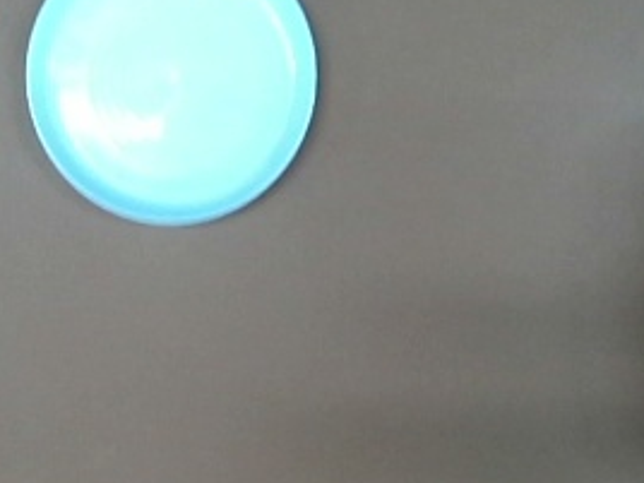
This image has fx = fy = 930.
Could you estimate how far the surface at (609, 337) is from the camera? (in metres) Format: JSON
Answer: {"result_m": 0.643}
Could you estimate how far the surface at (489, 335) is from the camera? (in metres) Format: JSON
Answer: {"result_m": 0.636}
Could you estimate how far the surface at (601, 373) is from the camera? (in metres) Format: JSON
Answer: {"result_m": 0.644}
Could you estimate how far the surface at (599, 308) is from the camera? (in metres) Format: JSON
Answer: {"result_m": 0.641}
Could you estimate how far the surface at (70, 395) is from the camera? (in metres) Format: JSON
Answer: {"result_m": 0.615}
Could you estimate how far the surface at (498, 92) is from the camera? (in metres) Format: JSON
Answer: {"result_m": 0.628}
